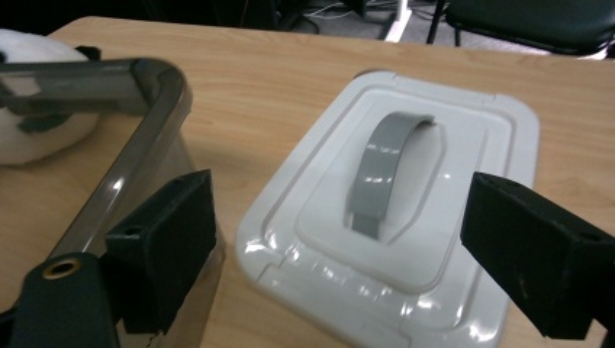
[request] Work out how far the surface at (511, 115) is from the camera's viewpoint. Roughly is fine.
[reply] Approximately 26 centimetres
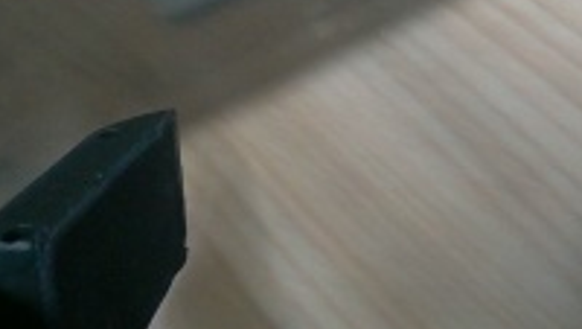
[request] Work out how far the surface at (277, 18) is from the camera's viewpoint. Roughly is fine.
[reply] Approximately 13 centimetres
